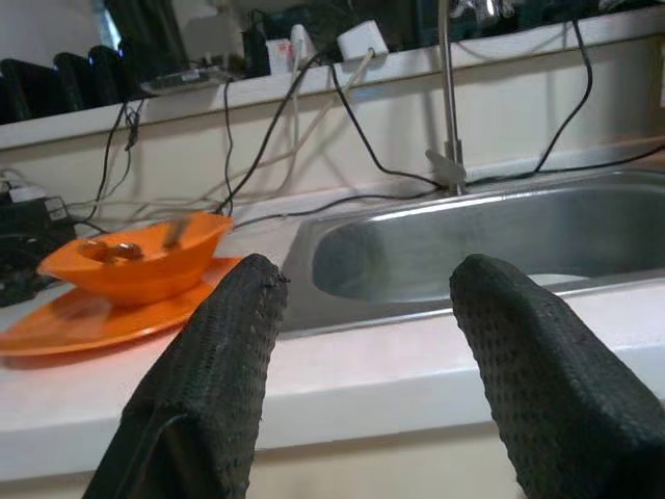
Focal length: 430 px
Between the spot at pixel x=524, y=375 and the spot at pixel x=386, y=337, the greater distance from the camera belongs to the spot at pixel x=386, y=337.
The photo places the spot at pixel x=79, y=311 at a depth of 17.2 inches.
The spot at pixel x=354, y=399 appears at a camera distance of 9.9 inches.
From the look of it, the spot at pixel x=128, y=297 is 16.1 inches from the camera.
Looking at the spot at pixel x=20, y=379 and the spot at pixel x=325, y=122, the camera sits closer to the spot at pixel x=20, y=379.
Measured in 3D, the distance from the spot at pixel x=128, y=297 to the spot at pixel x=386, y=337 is 10.4 inches.
